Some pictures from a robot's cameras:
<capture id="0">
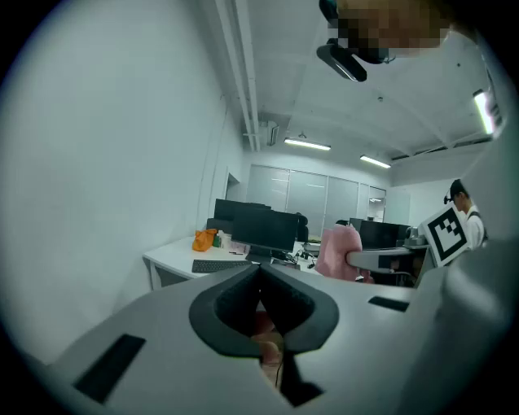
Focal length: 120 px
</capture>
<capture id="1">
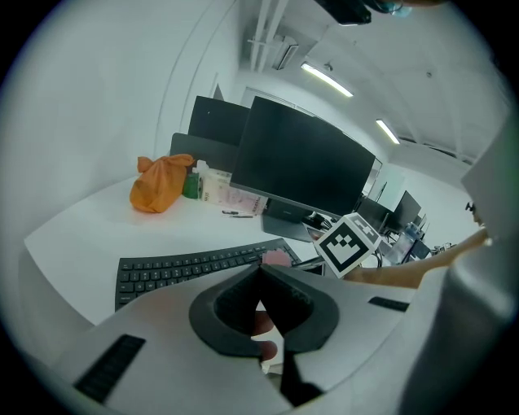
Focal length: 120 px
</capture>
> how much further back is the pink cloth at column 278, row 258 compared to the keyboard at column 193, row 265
0.06 m
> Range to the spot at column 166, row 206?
0.35 m
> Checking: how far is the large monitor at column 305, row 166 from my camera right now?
0.40 m
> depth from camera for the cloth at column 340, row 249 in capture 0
0.18 m
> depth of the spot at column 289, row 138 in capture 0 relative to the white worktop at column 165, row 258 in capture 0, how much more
2.02 m
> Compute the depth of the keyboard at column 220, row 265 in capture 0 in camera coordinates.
0.77 m
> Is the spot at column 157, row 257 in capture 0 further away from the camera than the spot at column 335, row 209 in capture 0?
no
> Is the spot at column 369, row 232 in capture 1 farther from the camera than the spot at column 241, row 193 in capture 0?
no
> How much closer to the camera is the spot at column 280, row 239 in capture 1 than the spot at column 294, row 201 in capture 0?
3.23 m
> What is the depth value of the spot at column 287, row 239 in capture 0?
0.99 m
